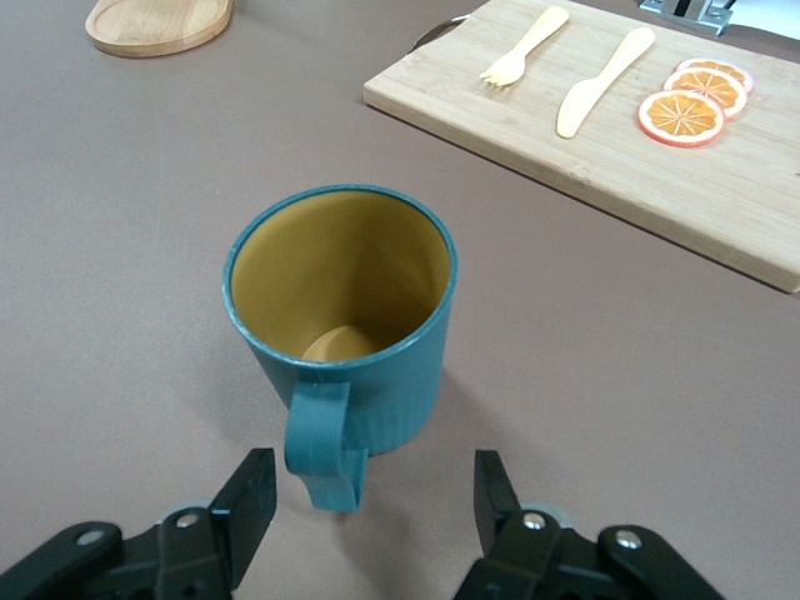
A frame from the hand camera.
Estimate depth: the cutting board at 600,138. In cm, please. If something is missing from the image, reply "can't see it". 34.1
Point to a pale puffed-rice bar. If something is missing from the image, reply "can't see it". can't see it
